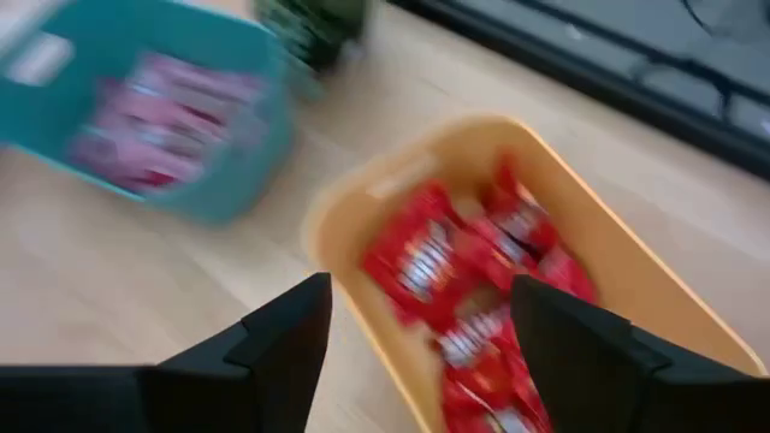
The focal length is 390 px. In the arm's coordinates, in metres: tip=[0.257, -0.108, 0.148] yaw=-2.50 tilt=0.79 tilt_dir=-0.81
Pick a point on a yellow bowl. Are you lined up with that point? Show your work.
Yellow bowl: at (674, 300)
Going straight down, the gripper lands at: (432, 345)
Offset right in the picture ≈ 0.119 m
Offset up in the picture ≈ 0.014 m
Picture right, in the arm's axes = (cos(yaw), sin(yaw)) = (cos(-2.50), sin(-2.50)) = (-0.801, -0.598)
Picture up, in the arm's axes = (-sin(yaw), cos(yaw)) = (0.598, -0.801)
Move = offset right × picture right + offset up × picture up = 0.119 × (-0.801, -0.598) + 0.014 × (0.598, -0.801) = (-0.087, -0.082) m
Target = tip + move = (0.257, -0.108) + (-0.087, -0.082) = (0.170, -0.190) m
Length of the move = √((-0.087)² + (-0.082)²) = 0.120 m
Lined up (within 0.02 m)? 0.120 ≥ 0.02, so no
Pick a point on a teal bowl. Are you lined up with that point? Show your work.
Teal bowl: at (229, 48)
Going straight down, the gripper lands at: (432, 345)
Offset right in the picture ≈ -0.150 m
Offset up in the picture ≈ 0.218 m
Picture right, in the arm's axes = (cos(yaw), sin(yaw)) = (cos(-2.50), sin(-2.50)) = (-0.801, -0.598)
Picture up, in the arm's axes = (-sin(yaw), cos(yaw)) = (0.598, -0.801)
Move = offset right × picture right + offset up × picture up = -0.150 × (-0.801, -0.598) + 0.218 × (0.598, -0.801) = (0.251, -0.085) m
Target = tip + move = (0.257, -0.108) + (0.251, -0.085) = (0.508, -0.193) m
Length of the move = √(0.251² + (-0.085)²) = 0.265 m
Lined up (within 0.02 m)? 0.265 ≥ 0.02, so no
